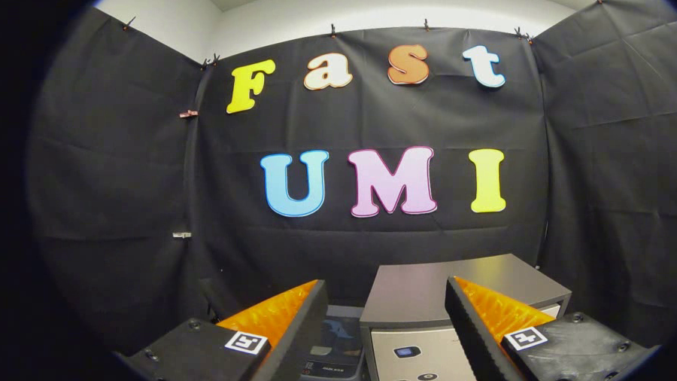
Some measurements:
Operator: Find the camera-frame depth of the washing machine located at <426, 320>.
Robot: 13.1 in
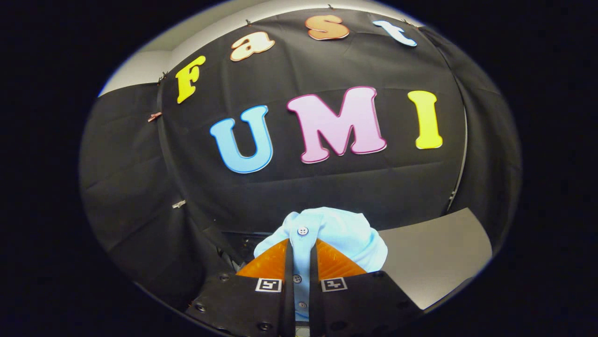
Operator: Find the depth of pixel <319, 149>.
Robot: 24.2 in
